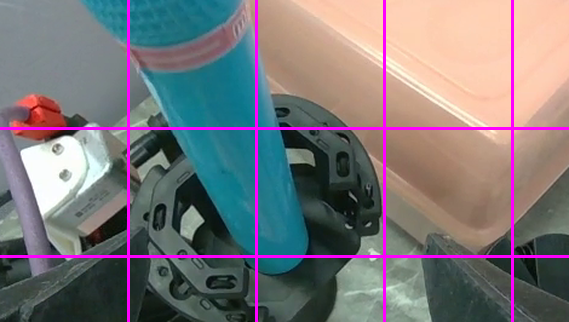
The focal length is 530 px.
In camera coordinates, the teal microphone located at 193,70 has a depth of 143 mm.
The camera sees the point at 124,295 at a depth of 130 mm.
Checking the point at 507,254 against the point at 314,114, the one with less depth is the point at 507,254.
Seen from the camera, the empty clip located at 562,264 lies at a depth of 173 mm.
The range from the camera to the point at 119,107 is 629 mm.
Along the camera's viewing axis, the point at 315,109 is 233 mm out.
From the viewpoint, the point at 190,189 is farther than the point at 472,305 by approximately 112 mm.
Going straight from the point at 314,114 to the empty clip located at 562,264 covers 114 mm.
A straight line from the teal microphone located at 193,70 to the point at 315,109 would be 98 mm long.
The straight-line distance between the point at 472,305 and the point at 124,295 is 82 mm.
